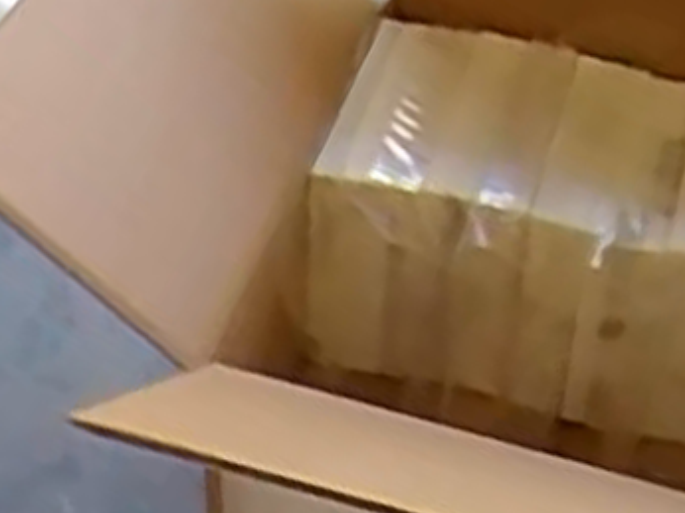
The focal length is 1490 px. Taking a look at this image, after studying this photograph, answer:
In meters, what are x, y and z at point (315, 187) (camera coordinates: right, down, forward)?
(-0.009, -0.025, 0.538)

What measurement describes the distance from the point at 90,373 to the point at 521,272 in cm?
106.5

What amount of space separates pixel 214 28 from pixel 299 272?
0.093m

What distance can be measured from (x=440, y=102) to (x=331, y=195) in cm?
6.9

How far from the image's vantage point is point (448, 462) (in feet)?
1.458

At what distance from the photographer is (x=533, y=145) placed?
22.24 inches

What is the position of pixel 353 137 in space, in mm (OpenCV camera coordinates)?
(4, -41, 522)

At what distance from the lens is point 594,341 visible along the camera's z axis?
0.549m

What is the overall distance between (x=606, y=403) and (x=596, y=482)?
5.33 inches

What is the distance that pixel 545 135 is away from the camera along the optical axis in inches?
22.28

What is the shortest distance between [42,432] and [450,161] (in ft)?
3.417

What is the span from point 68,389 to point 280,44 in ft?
3.347

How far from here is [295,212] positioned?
54.4 centimetres

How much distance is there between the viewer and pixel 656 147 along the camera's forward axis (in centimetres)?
54.9

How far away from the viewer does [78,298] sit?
1548 millimetres

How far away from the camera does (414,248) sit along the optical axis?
1.725ft

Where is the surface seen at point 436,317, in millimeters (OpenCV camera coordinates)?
(34, 22, 544)

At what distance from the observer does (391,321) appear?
0.553 meters
